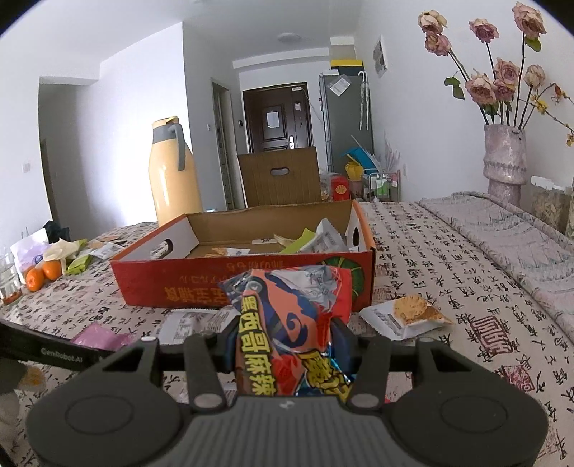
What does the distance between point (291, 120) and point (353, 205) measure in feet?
15.129

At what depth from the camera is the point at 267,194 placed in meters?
1.254

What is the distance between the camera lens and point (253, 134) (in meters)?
4.519

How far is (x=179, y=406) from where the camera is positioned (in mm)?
52

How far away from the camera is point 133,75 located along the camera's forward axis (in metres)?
2.206

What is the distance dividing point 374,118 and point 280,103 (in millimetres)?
2385

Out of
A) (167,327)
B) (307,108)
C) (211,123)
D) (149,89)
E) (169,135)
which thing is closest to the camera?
(167,327)

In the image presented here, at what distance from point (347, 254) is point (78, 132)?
4142 millimetres

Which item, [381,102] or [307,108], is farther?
[307,108]

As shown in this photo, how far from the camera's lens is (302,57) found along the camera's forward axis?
3.548 meters

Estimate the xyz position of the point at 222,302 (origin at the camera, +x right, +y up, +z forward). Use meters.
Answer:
(-0.073, -0.047, 0.286)

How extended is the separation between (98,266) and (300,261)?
48.7 centimetres

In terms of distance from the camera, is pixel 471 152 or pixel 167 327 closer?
pixel 167 327

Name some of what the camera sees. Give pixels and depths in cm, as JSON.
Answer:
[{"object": "orange-and-blue snack bag", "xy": [294, 323], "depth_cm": 12.1}, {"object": "red cardboard box", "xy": [187, 284], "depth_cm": 28.2}]

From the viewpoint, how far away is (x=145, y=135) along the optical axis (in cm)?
252.9

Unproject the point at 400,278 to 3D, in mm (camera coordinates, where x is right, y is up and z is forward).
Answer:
(142, -25, 317)

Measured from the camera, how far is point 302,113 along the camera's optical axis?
426.6 cm

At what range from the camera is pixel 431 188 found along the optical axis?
4.317ft
